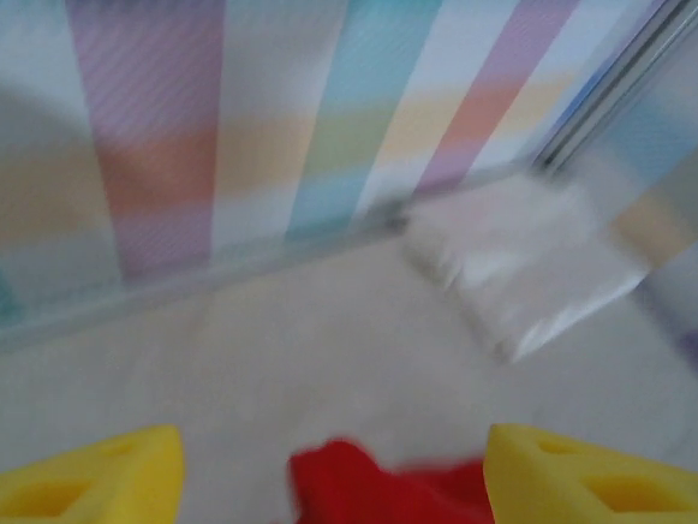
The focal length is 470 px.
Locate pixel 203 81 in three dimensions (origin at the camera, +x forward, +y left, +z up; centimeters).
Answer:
(31.4, 9.8, 12.2)

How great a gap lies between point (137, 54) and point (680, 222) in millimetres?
639

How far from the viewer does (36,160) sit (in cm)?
29.8

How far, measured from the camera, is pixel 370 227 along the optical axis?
0.573 m

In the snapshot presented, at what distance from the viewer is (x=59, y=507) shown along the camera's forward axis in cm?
6.9

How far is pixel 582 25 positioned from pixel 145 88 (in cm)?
43.1

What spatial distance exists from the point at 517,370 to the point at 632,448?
0.139 metres

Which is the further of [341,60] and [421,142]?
[421,142]

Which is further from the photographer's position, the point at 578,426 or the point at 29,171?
the point at 578,426

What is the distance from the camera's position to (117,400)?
1.241ft

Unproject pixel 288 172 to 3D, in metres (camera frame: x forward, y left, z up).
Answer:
(0.441, 0.056, 0.084)

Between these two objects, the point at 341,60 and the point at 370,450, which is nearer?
the point at 341,60

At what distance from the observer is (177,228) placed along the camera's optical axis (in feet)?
1.391

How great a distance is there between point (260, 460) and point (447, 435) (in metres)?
0.176

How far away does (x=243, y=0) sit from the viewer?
283mm

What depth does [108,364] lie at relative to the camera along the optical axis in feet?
1.286

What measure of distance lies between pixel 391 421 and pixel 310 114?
282 mm

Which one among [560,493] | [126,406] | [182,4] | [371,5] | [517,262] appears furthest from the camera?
[517,262]

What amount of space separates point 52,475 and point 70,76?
26.9cm

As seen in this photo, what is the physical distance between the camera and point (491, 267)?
1.810 ft

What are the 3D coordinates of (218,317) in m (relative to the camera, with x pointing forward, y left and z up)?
(0.443, 0.125, -0.053)

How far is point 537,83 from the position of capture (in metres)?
0.536

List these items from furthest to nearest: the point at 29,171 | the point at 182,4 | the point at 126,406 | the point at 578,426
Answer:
1. the point at 578,426
2. the point at 126,406
3. the point at 29,171
4. the point at 182,4
